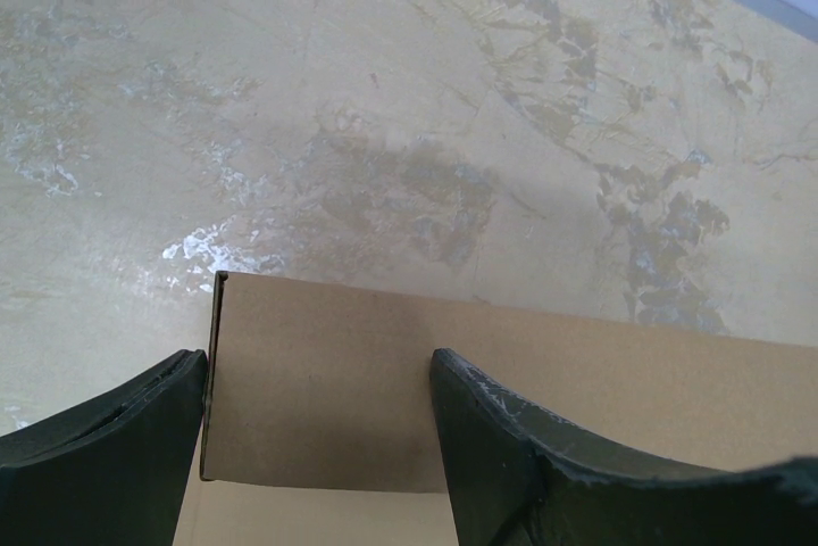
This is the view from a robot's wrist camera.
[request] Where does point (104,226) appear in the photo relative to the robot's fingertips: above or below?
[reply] above
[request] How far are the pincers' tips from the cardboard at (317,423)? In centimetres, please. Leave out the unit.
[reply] 1.9
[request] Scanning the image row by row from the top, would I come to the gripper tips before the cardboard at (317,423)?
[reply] yes
